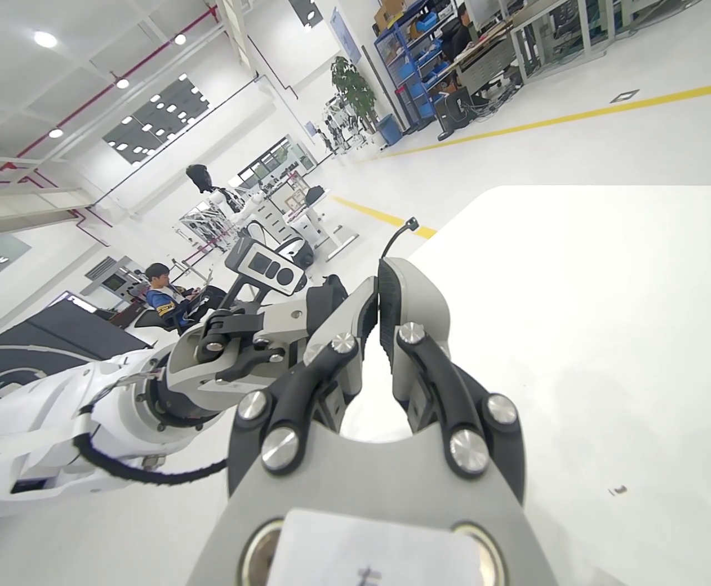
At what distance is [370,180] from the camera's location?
165.46 inches

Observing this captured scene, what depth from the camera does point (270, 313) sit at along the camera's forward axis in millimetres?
148

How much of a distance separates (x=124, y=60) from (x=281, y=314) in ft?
25.980

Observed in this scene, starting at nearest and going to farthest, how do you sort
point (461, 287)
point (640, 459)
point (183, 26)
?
point (640, 459) < point (461, 287) < point (183, 26)

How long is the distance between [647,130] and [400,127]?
158.27 inches

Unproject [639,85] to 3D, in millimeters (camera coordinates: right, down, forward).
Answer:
(1945, -1404, 1826)

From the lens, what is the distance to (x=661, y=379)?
0.740 feet

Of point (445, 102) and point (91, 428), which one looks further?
point (445, 102)

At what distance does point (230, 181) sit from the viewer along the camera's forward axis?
234.55 inches

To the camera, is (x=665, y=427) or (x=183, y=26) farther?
(x=183, y=26)

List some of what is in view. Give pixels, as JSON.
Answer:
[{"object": "zip tie", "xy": [412, 223]}]

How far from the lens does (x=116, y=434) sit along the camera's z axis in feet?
0.539

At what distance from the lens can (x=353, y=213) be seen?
3.498m

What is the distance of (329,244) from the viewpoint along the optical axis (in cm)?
313.2

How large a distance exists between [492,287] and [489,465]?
391 mm

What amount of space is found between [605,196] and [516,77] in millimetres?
4155

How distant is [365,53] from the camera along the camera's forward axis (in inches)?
157.19

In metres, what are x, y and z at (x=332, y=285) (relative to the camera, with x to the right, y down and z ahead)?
(-0.029, 0.007, 0.161)
